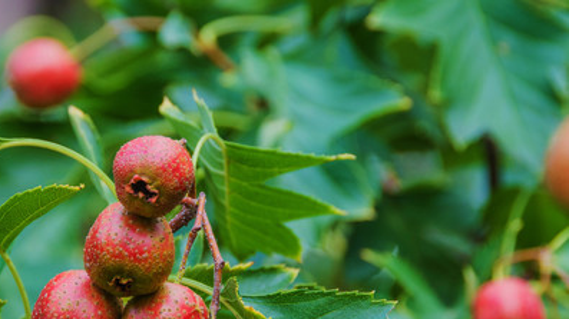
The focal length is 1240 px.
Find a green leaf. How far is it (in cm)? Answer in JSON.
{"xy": [248, 188], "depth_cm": 27.4}
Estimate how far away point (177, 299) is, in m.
0.238
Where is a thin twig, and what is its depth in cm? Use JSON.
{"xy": [212, 246], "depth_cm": 24.1}
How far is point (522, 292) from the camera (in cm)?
35.9
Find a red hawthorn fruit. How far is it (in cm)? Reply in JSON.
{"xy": [128, 252], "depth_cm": 23.3}
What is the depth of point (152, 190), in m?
0.235
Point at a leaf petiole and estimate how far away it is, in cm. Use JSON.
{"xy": [48, 148], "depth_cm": 26.7}
